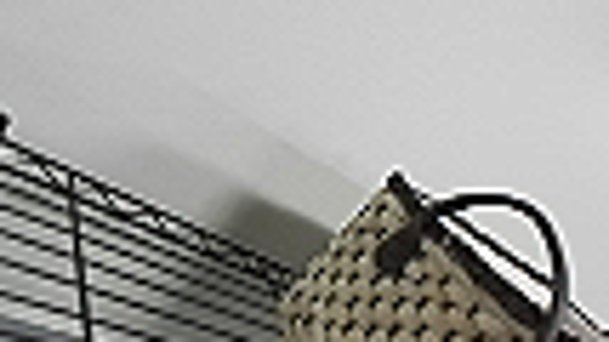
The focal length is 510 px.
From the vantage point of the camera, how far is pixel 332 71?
607mm

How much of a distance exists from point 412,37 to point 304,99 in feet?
0.460

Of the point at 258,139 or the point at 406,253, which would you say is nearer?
the point at 406,253

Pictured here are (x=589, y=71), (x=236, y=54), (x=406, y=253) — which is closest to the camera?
(x=406, y=253)

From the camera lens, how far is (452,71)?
2.137 feet

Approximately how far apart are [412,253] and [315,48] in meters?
0.274

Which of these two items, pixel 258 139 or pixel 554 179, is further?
pixel 554 179

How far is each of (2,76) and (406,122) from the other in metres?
0.461

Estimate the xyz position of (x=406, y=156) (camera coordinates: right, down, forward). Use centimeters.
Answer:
(13.2, -1.7, 69.4)

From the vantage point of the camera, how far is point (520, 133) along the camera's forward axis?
75.8 centimetres

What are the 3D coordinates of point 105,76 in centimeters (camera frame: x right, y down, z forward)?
(-19.9, -9.4, 50.1)

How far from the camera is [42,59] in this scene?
18.50 inches

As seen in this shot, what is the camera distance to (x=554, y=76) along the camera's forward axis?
0.727 meters

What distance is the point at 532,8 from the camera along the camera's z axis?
2.151 ft

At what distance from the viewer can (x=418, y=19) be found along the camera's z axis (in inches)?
23.88

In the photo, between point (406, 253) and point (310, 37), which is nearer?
point (406, 253)

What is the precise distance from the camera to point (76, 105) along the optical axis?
0.499 meters

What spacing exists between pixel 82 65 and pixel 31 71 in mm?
48

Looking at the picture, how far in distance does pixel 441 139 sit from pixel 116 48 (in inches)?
16.69

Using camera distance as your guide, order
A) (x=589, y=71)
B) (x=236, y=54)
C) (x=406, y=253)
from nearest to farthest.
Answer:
(x=406, y=253)
(x=236, y=54)
(x=589, y=71)

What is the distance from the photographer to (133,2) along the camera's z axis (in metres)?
0.487

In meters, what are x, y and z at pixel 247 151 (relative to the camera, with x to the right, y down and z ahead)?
(-0.068, -0.023, 0.604)

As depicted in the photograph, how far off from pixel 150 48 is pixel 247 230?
0.249 meters
